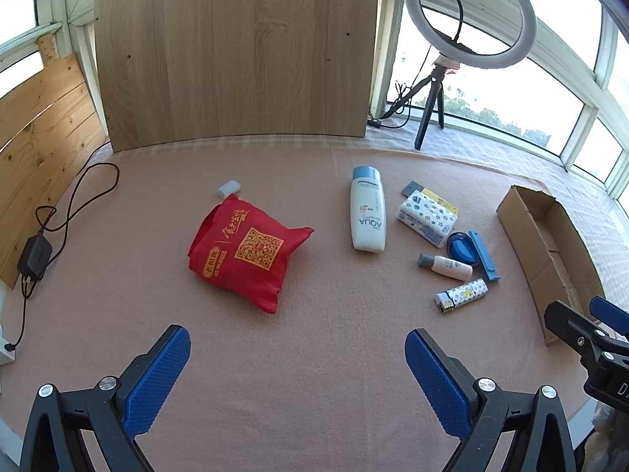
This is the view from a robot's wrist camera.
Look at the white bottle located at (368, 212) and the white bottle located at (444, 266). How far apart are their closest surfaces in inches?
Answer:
About 2 inches
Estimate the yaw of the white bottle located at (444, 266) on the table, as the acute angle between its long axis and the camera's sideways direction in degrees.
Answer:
About 20°
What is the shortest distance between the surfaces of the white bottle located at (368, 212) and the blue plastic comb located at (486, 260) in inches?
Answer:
About 5 inches
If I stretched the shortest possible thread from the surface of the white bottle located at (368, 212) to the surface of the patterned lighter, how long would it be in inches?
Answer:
About 3 inches
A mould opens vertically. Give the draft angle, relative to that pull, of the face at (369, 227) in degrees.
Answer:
About 81°
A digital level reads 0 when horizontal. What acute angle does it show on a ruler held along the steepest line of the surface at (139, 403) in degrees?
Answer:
About 89°
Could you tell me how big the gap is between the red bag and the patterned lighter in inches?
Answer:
About 6 inches
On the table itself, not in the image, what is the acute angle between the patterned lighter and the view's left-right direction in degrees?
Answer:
About 15°
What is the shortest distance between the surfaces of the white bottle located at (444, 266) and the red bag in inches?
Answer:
About 5 inches
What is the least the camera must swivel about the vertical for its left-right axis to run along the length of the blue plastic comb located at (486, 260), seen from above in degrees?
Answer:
About 76°
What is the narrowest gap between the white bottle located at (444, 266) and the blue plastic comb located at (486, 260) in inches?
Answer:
About 1 inch
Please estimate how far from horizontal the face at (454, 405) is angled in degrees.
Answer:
About 87°
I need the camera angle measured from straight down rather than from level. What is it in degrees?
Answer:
About 40°
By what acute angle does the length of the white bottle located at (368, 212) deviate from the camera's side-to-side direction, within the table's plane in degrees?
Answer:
About 86°
